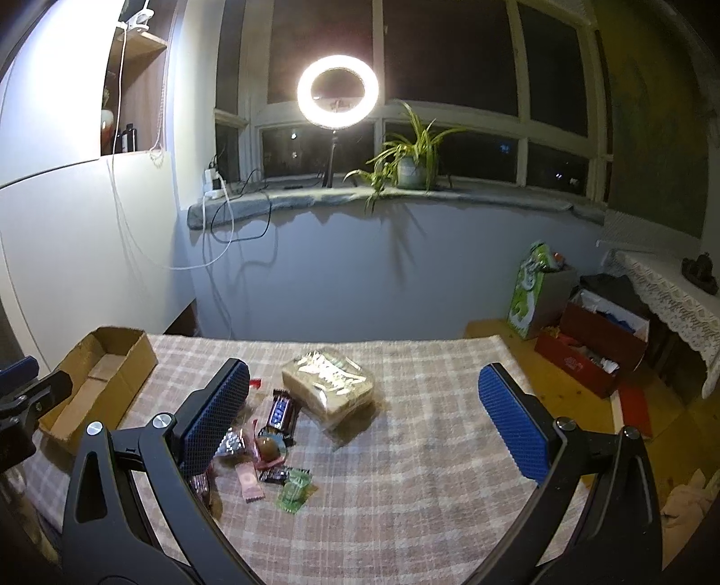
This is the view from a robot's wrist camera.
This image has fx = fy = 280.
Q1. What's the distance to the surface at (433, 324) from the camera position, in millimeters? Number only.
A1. 925

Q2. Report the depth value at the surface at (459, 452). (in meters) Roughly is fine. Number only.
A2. 0.26

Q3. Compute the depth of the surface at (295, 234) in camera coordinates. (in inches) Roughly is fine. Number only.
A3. 31

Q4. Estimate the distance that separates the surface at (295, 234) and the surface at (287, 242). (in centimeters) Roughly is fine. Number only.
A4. 3

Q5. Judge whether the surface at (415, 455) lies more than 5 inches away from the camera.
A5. Yes.

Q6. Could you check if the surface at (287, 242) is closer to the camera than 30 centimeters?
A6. No.

